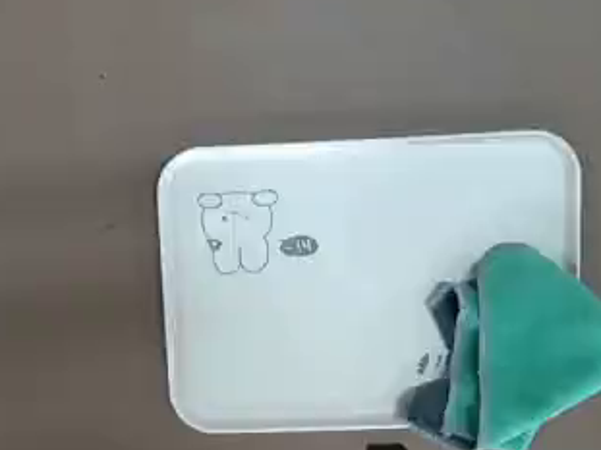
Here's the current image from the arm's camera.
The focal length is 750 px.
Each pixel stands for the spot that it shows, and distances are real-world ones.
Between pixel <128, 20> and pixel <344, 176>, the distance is 20 cm.
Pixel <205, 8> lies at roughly 53 cm from the camera.
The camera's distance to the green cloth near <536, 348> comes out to 55 cm.
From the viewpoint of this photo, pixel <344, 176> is 56 cm away.
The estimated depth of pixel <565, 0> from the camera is 56 cm.
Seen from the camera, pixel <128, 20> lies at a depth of 53 cm.
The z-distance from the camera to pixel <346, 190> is 56 cm.
